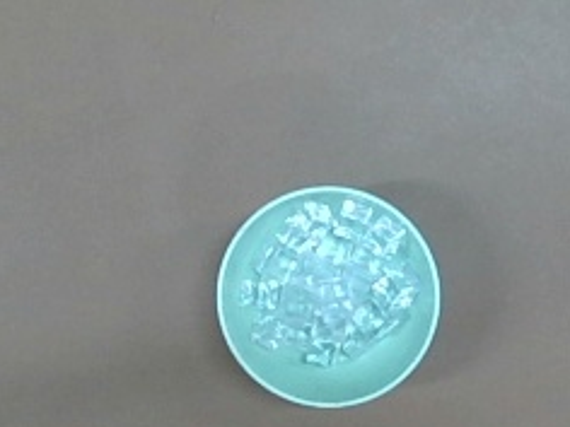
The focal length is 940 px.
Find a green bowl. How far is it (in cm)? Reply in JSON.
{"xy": [341, 387], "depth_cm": 58.8}
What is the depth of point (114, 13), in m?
0.596
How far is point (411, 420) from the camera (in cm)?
62.3
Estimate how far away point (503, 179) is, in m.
0.605
